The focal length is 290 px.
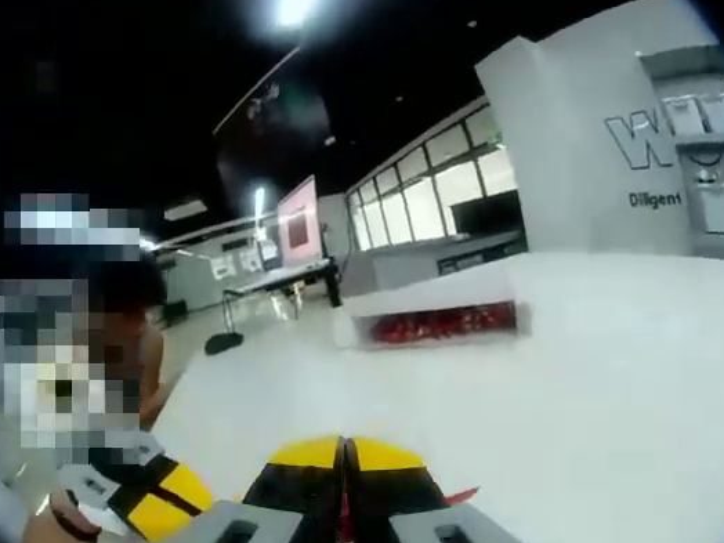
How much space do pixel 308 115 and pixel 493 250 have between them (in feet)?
7.609

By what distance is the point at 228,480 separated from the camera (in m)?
0.176

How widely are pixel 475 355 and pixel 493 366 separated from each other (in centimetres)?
4.0

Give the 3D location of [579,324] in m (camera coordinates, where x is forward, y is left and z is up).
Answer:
(0.314, -0.299, -0.062)

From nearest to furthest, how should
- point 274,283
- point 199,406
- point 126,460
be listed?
point 126,460, point 199,406, point 274,283

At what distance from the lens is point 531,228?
94.93 inches

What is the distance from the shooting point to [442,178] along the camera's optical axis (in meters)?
3.974

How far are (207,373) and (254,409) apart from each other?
0.722ft

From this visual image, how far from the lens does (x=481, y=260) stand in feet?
8.129

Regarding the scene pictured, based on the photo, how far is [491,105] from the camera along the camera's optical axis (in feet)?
7.657

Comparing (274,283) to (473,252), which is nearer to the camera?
(274,283)

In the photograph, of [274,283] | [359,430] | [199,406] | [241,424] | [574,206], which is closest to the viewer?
[359,430]

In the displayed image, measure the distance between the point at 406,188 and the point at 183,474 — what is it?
4860mm

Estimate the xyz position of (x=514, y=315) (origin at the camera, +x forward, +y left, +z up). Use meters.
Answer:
(0.352, -0.206, -0.055)

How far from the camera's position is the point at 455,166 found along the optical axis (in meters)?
3.714

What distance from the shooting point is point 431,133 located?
3.897 meters

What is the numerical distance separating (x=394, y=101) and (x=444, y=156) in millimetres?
1186

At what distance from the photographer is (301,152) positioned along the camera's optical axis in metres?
0.736

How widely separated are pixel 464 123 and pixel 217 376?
3.960 metres

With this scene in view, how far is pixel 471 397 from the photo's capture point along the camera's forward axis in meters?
0.240

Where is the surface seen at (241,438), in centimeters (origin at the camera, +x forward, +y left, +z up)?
(23.9, 12.0, -16.5)

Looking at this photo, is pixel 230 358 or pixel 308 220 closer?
pixel 230 358

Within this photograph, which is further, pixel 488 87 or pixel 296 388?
pixel 488 87
